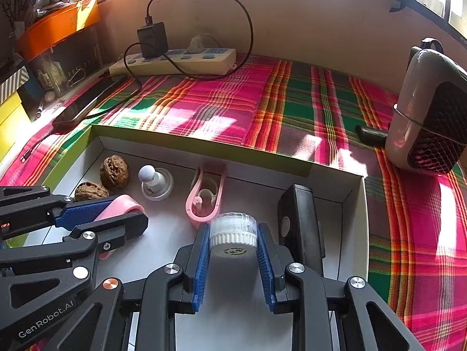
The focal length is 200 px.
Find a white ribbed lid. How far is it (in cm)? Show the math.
Pixel: (233, 232)
Endpoints: (210, 234), (256, 234)
Apparent size = 256 - 210 = 46 px
True size ≈ 2.5 cm
Depth = focal length × true size / apparent size = 200 × 2.5 / 46 = 10.9 cm
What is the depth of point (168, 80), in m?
0.291
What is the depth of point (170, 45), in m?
0.380
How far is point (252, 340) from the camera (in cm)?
9.0
